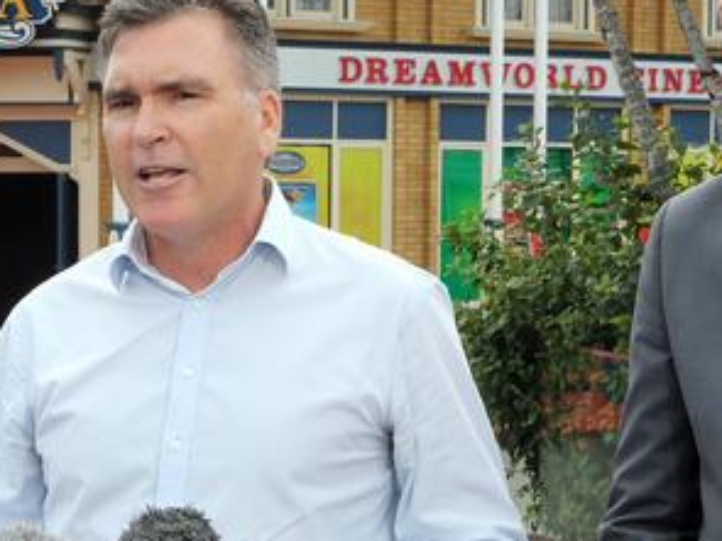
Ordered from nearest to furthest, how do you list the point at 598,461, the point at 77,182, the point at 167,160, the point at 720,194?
the point at 167,160 → the point at 720,194 → the point at 598,461 → the point at 77,182

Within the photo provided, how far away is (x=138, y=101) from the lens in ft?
10.1

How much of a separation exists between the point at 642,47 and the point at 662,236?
24.4 meters

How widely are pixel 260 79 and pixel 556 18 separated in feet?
79.4

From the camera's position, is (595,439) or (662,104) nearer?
(595,439)

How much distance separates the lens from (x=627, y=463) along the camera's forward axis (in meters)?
3.63

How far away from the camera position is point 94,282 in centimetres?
331

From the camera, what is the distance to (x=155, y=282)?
3251 mm

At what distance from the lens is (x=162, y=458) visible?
10.2ft

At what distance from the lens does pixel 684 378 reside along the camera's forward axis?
11.5 feet

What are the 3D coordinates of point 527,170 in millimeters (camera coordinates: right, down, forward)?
(973, -587, 11980)

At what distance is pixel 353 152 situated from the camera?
2530cm

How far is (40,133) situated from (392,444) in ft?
69.5

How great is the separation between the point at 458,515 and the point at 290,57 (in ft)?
71.6

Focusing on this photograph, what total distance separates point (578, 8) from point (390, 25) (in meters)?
3.02

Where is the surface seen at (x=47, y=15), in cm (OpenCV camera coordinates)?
(-351, -285, 2278)

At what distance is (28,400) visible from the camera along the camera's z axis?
3279mm

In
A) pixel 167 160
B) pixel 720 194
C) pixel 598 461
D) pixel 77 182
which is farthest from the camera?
pixel 77 182

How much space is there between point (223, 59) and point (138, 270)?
39 centimetres

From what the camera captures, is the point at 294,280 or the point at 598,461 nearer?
the point at 294,280

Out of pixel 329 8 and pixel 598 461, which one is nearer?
pixel 598 461

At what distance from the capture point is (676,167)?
11.5 meters

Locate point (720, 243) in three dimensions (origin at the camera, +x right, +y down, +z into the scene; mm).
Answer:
(620, -46, 3538)
